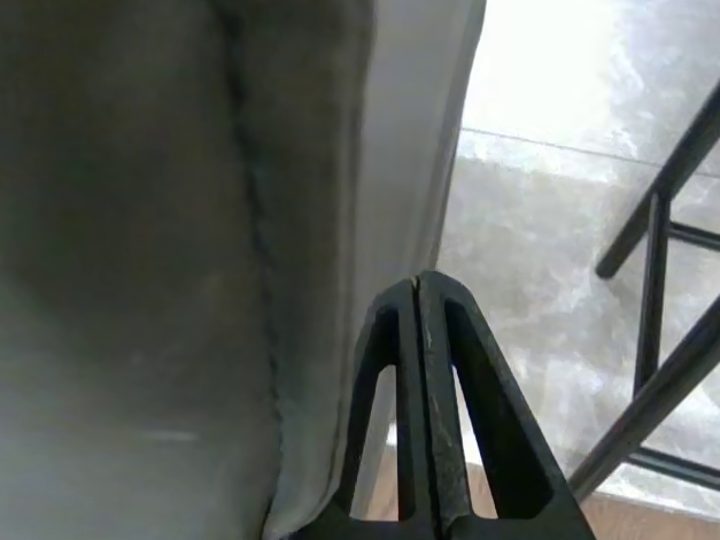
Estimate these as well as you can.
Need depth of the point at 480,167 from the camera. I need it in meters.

about 1.221 m

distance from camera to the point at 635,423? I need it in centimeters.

about 71.6 cm

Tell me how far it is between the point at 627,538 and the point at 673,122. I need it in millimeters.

about 797 mm

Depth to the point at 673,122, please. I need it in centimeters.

about 132.5 cm

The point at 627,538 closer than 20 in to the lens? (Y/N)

N

